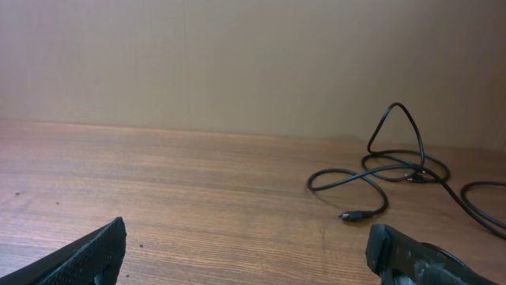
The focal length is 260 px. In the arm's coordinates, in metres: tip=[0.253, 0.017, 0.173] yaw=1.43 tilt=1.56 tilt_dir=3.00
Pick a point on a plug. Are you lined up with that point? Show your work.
Plug: pixel (352, 216)
Where the gripper would land if lowered vertically: below the image
Error right in the image ≈ 0.147 m
Error up in the image ≈ 0.217 m
Image right, in the arm's axes = (cos(yaw), sin(yaw)) = (cos(1.43), sin(1.43)) = (0.140, 0.990)
Image up, in the arm's axes = (-sin(yaw), cos(yaw)) = (-0.990, 0.140)
Move = error right × image right + error up × image up = 0.147 × (0.140, 0.990) + 0.217 × (-0.990, 0.140) = (-0.194, 0.176) m
Goal = tip + move = (0.253, 0.017) + (-0.194, 0.176) = (0.059, 0.193) m
Length of the move = √((-0.194)² + 0.176²) = 0.262 m
Lined up (within 0.02 m)? 0.262 ≥ 0.02, so no
